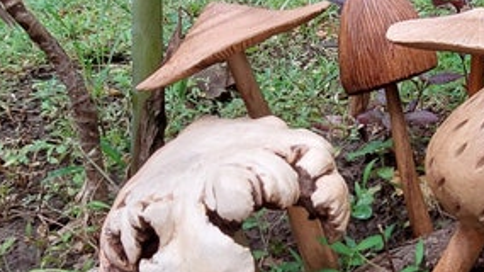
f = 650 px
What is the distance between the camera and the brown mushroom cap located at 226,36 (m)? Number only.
0.561
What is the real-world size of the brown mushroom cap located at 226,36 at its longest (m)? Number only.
0.180
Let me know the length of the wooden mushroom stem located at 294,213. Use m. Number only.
0.239
